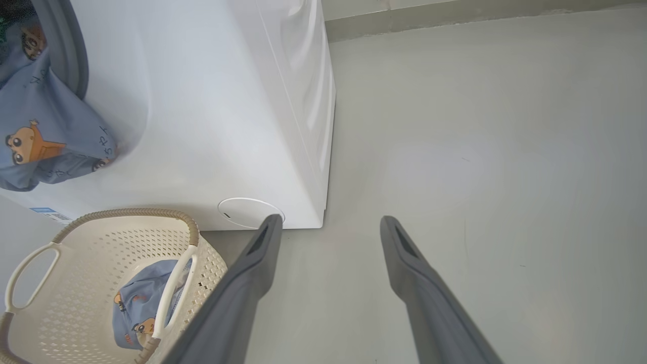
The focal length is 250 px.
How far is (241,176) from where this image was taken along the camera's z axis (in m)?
0.327

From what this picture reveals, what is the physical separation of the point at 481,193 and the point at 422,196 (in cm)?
9.9

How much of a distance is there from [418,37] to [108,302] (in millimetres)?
1015

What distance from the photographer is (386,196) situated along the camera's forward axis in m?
0.469

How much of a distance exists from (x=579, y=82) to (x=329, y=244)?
0.652 m

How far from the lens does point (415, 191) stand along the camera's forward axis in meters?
0.461

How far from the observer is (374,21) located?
0.772m

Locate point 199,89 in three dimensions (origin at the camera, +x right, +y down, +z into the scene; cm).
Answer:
(-11.2, -8.0, 21.9)

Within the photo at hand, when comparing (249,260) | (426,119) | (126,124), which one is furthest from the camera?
(426,119)

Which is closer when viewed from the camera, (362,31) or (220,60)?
(220,60)

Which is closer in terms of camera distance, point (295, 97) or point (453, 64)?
point (295, 97)

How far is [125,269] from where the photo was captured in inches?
18.78

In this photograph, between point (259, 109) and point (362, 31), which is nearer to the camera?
point (259, 109)

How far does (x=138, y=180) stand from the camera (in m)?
0.349

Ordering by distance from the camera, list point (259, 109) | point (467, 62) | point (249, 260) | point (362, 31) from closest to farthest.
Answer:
point (249, 260) < point (259, 109) < point (467, 62) < point (362, 31)

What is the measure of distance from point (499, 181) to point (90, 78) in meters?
0.589

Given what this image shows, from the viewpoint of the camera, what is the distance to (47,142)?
242 millimetres

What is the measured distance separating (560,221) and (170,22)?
1.802 ft

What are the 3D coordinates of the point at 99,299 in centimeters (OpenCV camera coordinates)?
(-41.5, 22.1, 43.3)

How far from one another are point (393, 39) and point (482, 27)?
0.257 metres

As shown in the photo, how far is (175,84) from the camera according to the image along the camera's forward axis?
215mm

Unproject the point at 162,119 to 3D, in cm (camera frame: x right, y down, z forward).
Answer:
(-16.7, -6.1, 25.0)

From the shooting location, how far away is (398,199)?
460 millimetres
